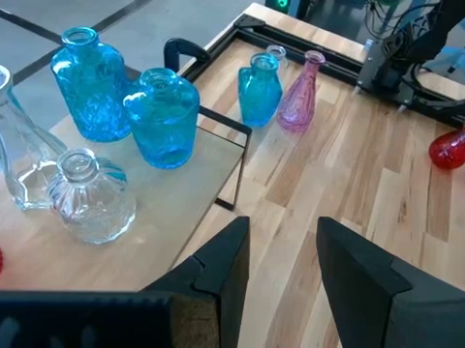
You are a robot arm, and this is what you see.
If a gripper meant to grasp the rightmost of the small teal vase at (x=162, y=105) or the blue vase at (x=88, y=69) in the image slipped onto the other one, which did it end up grasping?
Answer:
the blue vase
Is there more horizontal room between the blue vase at (x=88, y=69) and the left edge of the photo than between it and the right edge?
Answer:
no
If both were the same real size, which would look bigger in the photo: the red vase at (x=449, y=146) or the blue vase at (x=88, y=69)?
Answer:
the blue vase
Adding atmospheric haze in post, where far objects fade toward gray, which of the small teal vase at (x=162, y=105) or the red vase at (x=449, y=146) would keep more of its original color?
Answer:
the small teal vase
If both were identical tools, which would look smaller to this wrist camera, the blue vase at (x=88, y=69) or the slim pink vase at (x=294, y=111)?
Answer:
the slim pink vase
Turned a quarter turn clockwise, would the slim pink vase at (x=294, y=111) sit above the red vase at (x=449, y=146) in the picture?
Answer:
yes
